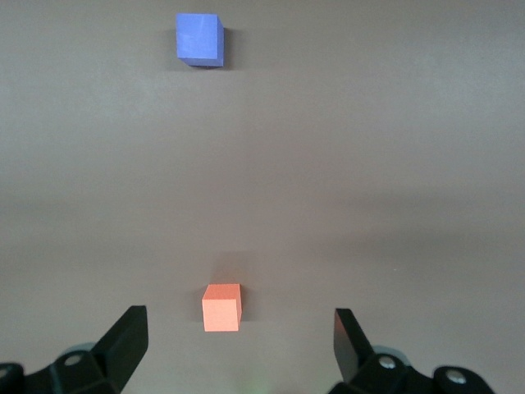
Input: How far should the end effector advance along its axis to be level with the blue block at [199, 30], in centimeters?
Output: 31.9 centimeters.
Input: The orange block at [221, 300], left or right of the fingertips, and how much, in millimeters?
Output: 60 millimeters to the left.
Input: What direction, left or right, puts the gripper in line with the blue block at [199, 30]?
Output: Left.
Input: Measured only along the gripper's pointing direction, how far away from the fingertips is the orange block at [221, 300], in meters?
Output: 0.370 meters.
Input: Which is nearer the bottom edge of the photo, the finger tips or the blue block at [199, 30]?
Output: The finger tips.
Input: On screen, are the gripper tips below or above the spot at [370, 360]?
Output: Above.
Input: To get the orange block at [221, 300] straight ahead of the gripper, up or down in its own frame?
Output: Down.
